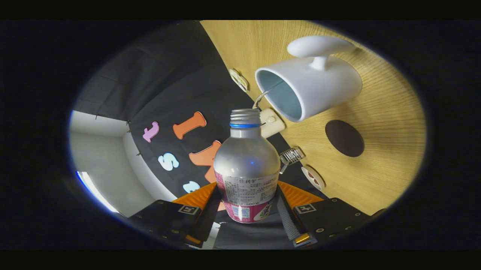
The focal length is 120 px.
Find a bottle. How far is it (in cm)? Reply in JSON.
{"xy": [246, 159], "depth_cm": 9.5}
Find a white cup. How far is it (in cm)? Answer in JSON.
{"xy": [313, 81], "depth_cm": 7.4}
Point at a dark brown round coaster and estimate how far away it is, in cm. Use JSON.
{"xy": [343, 135], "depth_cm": 15.8}
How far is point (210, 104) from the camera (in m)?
0.714
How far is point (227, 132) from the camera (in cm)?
75.2
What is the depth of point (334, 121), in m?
0.164
